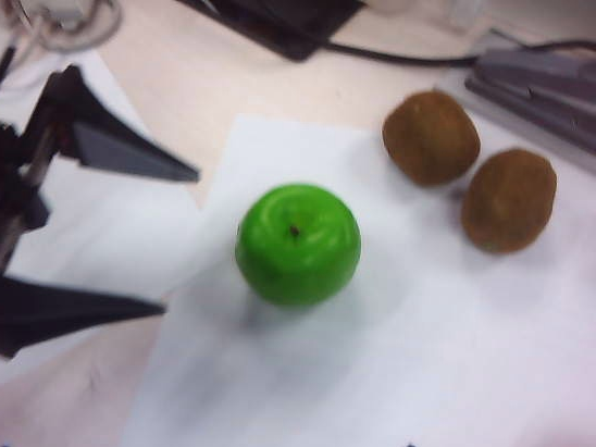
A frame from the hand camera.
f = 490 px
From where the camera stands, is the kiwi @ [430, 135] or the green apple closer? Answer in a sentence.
The green apple is the nearer one.
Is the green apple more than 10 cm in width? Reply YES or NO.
NO
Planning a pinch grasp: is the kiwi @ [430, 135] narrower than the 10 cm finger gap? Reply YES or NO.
YES
